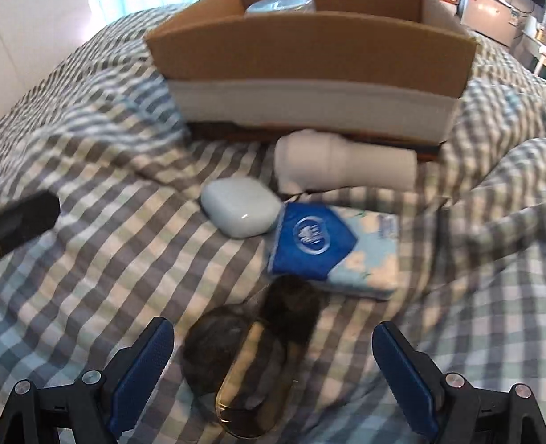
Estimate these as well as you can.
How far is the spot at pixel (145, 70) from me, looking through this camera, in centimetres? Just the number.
24.9
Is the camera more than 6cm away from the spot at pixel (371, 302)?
Yes.
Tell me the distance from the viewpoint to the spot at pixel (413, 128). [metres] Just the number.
0.166
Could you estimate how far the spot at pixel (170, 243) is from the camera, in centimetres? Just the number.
14.8
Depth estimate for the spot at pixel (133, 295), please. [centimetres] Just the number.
12.4
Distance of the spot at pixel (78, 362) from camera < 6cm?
No.
